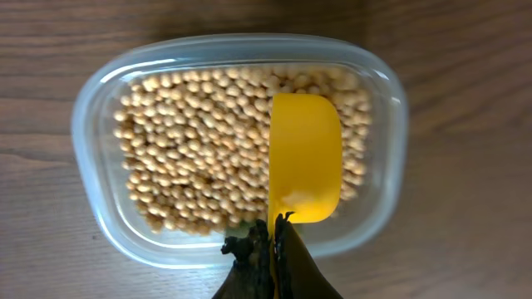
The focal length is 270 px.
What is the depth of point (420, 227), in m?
0.249
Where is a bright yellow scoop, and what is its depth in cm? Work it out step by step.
Pixel: (305, 134)
Endpoints: (304, 222), (307, 95)
Size in pixels = sqrt((307 - 304)^2 + (222 - 95)^2) = 127 px
Actual size ≈ 5.7 cm
Distance from the camera = focal length * actual size / size in pixels = 270 * 5.7 / 127 = 12.1 cm
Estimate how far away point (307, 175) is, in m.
0.111
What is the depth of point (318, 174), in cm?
11.2
